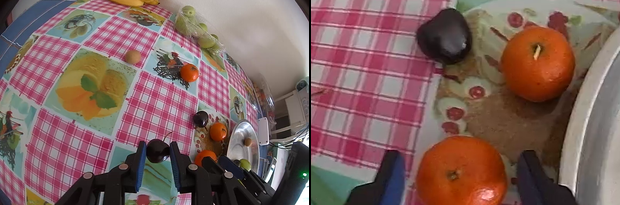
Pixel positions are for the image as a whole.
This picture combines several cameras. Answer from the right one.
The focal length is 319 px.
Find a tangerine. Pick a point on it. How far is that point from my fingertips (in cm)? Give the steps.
Where the fingertips would meet: pixel (460, 164), depth ~ 12.9 cm
Tangerine: pixel (462, 180), depth ~ 12.1 cm
Forward = object depth - fingertip depth = 12.1 - 12.9 = -0.8 cm
Right of the fingertips ~ 0.1 cm
Down from the fingertips ~ 0.4 cm
Distance = sqrt(forward**2 + right**2 + down**2) = sqrt((-0.8)**2 + 0.1**2 + 0.4**2) = 0.9 cm
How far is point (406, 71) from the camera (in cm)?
17.8
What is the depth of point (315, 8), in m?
0.203
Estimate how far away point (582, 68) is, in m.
0.167
